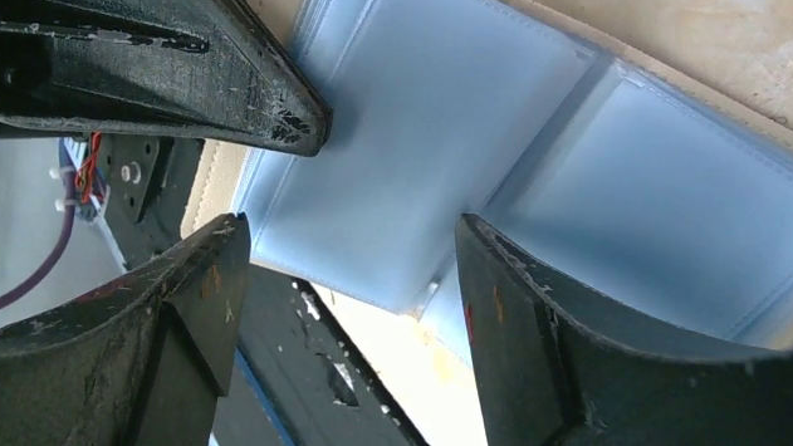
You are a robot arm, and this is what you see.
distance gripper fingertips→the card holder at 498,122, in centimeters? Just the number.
4.8
